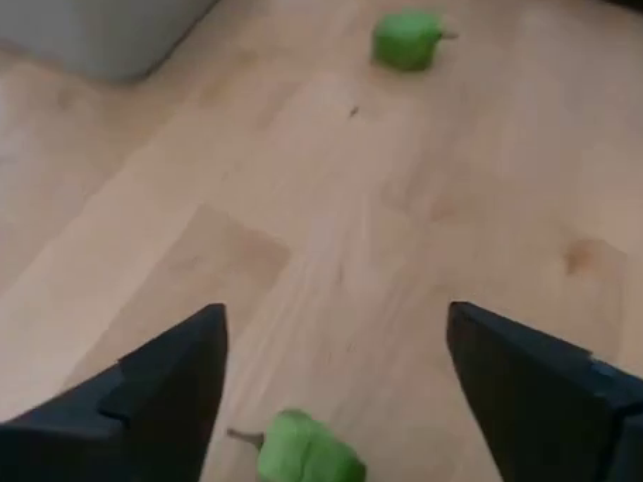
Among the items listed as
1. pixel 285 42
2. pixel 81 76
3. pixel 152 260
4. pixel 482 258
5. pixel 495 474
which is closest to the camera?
pixel 495 474

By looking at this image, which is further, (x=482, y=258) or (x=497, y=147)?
(x=497, y=147)

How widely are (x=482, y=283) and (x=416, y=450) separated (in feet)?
0.260

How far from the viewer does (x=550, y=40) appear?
1.014 feet

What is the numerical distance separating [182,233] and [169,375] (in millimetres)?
141

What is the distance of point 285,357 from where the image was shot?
180mm

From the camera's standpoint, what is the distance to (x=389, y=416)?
0.569ft

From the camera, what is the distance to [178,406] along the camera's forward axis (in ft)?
0.239

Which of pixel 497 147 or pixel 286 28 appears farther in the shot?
pixel 286 28

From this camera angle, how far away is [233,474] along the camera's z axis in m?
0.156

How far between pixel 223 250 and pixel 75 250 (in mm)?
64

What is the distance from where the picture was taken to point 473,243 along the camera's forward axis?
219 mm

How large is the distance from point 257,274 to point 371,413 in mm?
73

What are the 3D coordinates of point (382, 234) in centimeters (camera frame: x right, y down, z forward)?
(2.8, -0.3, 21.5)

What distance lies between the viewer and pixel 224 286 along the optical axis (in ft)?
0.630

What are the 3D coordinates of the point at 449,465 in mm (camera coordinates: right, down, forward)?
(46, 82, 168)

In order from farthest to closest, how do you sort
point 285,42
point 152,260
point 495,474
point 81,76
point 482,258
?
point 285,42, point 81,76, point 482,258, point 152,260, point 495,474

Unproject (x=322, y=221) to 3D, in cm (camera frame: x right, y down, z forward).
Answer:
(0.0, -0.9, 21.5)

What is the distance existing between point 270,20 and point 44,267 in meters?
0.200

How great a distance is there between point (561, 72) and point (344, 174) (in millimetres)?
166

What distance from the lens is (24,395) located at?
6.29 inches

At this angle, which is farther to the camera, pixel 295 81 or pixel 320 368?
pixel 295 81

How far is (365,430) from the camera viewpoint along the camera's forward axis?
17.0 centimetres
